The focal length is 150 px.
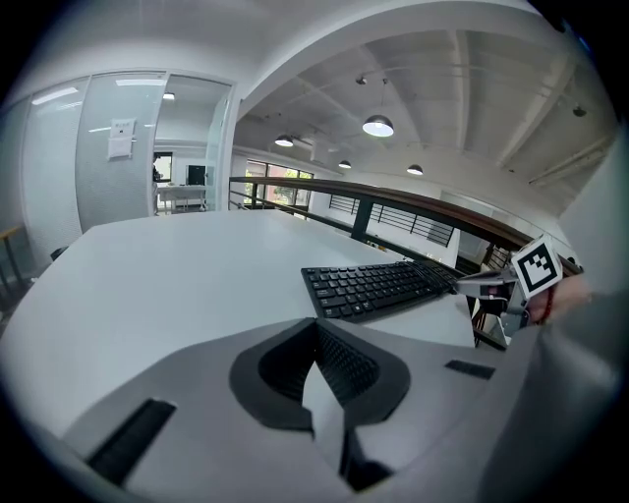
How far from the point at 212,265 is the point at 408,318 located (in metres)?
0.361

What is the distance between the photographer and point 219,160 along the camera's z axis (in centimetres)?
156.2

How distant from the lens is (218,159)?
1551mm

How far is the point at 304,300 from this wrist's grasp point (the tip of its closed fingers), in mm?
118

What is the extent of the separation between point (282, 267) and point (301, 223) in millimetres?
421

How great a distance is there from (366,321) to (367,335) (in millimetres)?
128

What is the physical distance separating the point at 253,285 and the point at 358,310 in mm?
169

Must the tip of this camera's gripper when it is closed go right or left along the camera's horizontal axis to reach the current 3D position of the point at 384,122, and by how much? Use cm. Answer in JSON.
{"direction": "right", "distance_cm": 102.7}

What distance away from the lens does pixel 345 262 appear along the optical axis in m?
0.381

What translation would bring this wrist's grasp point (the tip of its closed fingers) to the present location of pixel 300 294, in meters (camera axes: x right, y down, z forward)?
(-0.031, 0.020, 0.124)

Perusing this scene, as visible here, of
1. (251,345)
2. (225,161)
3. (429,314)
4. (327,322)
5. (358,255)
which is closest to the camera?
(251,345)

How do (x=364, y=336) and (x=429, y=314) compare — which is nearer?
(x=364, y=336)

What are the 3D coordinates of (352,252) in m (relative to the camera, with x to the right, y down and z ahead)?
(0.118, 0.012, 0.453)

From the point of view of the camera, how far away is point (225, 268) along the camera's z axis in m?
0.256

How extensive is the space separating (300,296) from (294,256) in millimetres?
144

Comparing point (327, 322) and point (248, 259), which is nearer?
point (327, 322)

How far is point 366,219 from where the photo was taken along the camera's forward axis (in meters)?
0.676

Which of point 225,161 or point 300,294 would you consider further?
point 225,161

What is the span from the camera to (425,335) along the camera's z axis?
171 millimetres

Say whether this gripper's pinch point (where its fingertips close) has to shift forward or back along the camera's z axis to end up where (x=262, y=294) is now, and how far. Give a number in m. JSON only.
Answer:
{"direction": "forward", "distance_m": 0.106}

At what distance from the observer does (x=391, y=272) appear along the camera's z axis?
0.996 ft

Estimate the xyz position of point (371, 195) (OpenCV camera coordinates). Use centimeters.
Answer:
(25.8, -24.4, 63.1)

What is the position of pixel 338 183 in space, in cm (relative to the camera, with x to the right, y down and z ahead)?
(12.7, -34.7, 73.5)

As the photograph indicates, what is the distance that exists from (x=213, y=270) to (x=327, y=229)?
1.681ft

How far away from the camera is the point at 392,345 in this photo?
0.214 ft

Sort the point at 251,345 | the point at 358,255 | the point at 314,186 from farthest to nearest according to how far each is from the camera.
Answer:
the point at 314,186 > the point at 358,255 > the point at 251,345

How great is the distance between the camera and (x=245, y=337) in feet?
0.246
